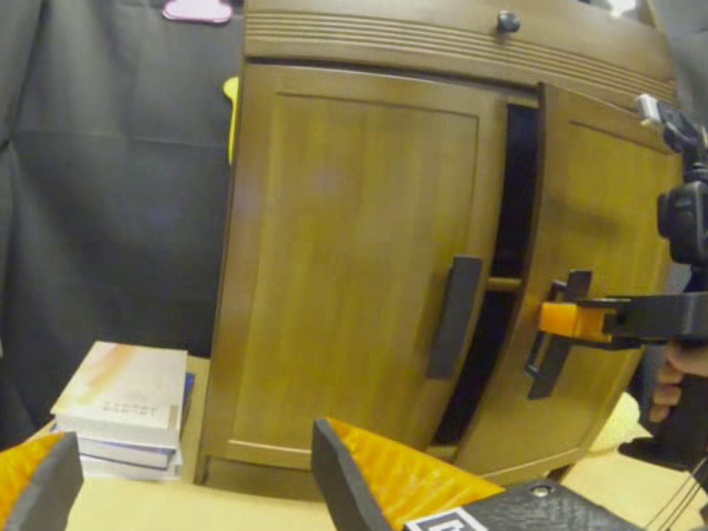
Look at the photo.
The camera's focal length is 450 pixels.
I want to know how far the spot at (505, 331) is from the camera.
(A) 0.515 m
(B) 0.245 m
A
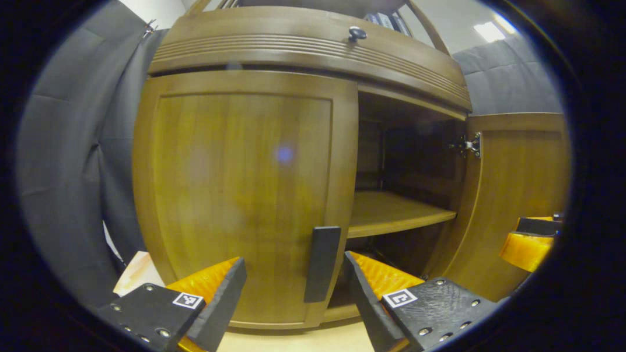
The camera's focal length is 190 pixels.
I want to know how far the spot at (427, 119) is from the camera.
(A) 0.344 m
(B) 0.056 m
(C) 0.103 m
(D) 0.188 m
A
